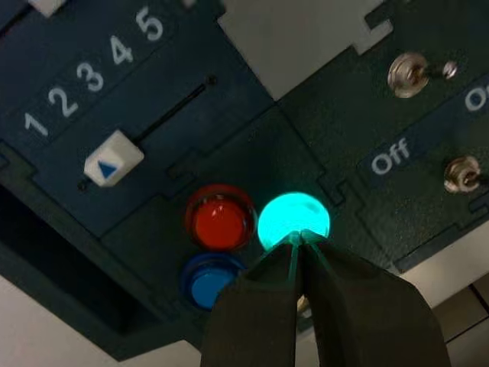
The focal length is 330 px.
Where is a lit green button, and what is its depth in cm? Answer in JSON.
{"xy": [292, 216], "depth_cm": 14.7}
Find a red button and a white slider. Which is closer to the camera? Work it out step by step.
Red button: at (219, 221), depth ≈ 14.3 cm
White slider: at (112, 157), depth ≈ 12.3 cm
Comparison: 12.3 < 14.3
Closer: white slider
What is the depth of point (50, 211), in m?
0.143
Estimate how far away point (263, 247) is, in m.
0.160
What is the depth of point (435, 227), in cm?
16.4
